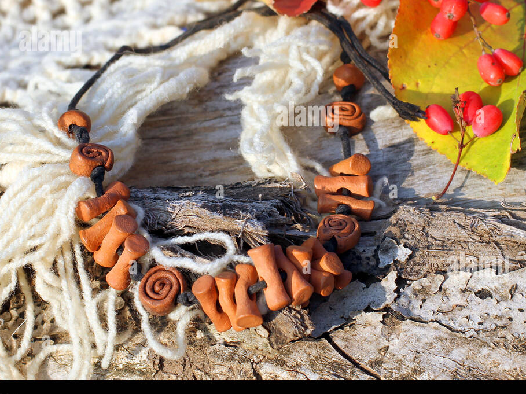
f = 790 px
<question>Can u tell how long the terracotta bead @ x=269, y=276 is
Measure in centimetres. Use a full sentence.</question>
<answer>Judging from the image, the terracotta bead @ x=269, y=276 is about 2.4 cm long.</answer>
<question>the handmade clay necklace, width
Measure in centimetres. Use a full sentence.</question>
<answer>The physical width of the handmade clay necklace comes out to 13.9 cm.</answer>
<question>Please report the distance between the lens and the spiral clay bead @ x=161, y=290. Measure in centimetres. Use a full sentence.</question>
<answer>The distance between the lens and the spiral clay bead @ x=161, y=290 is 29.9 cm.</answer>
<question>For my lab report, what is the width of the spiral clay bead @ x=161, y=290 (centimetres)? Use a full sentence.</question>
<answer>The estimated width of the spiral clay bead @ x=161, y=290 is 1.9 cm.</answer>
